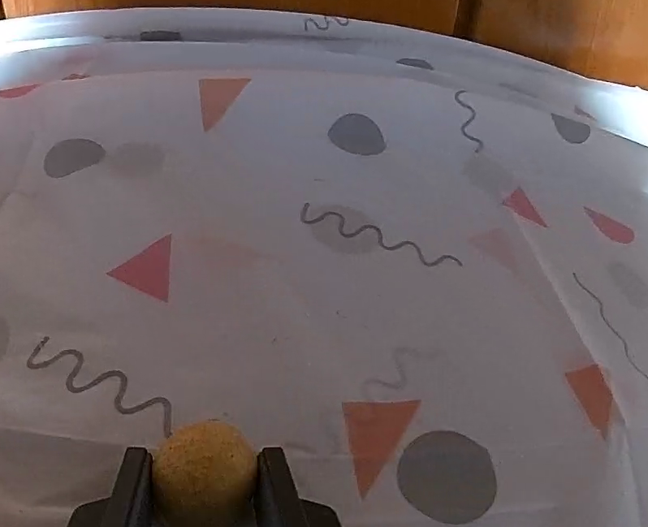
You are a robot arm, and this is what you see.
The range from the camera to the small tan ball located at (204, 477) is 99 mm.
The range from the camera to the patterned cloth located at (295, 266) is 180 mm.
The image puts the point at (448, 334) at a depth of 168 mm.
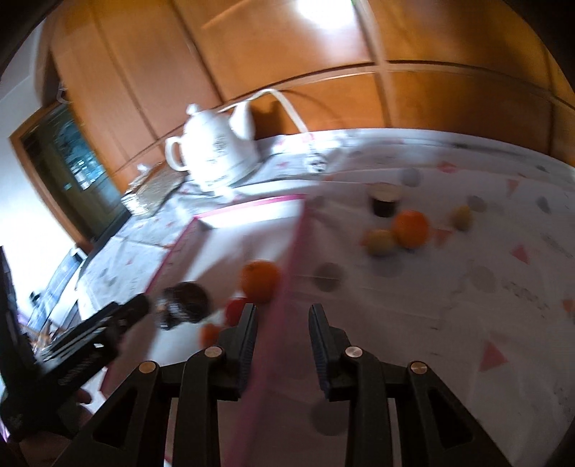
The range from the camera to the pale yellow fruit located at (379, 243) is 191 mm.
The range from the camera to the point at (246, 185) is 411 mm.
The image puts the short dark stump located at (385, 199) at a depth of 218 mm.
